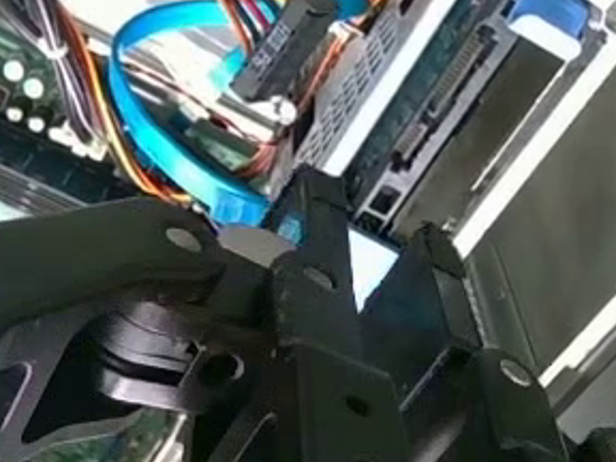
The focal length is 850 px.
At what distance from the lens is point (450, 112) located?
0.207 meters

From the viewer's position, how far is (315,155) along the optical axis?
0.794ft

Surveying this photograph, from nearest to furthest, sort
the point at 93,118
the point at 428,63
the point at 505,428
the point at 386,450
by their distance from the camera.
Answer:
the point at 386,450
the point at 505,428
the point at 428,63
the point at 93,118

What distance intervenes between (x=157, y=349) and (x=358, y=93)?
5.38 inches

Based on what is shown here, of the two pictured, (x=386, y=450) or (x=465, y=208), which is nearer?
(x=386, y=450)

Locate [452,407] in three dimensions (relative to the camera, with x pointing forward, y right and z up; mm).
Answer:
(121, 21, -26)

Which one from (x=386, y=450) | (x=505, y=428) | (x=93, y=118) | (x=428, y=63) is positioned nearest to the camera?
(x=386, y=450)

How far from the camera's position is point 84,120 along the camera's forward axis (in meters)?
0.304

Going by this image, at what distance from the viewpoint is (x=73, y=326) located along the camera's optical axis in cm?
9.3

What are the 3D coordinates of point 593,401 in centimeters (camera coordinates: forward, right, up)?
(22.5, 7.7, -4.6)

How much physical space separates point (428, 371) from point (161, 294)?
4.5cm

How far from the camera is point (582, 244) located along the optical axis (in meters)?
0.286

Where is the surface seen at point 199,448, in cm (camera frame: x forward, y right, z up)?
(10.7, -1.4, -2.8)

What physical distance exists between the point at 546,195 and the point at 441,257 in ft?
0.628

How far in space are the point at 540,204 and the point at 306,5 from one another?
189 mm

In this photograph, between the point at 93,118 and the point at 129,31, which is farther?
the point at 93,118

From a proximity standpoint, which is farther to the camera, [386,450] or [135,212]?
[135,212]

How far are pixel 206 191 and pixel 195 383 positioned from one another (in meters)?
0.081

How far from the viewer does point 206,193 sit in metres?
0.183

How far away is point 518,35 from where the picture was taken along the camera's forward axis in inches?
7.75

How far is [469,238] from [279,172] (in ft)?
0.274

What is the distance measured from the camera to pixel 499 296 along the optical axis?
321 millimetres

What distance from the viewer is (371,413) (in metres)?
0.089
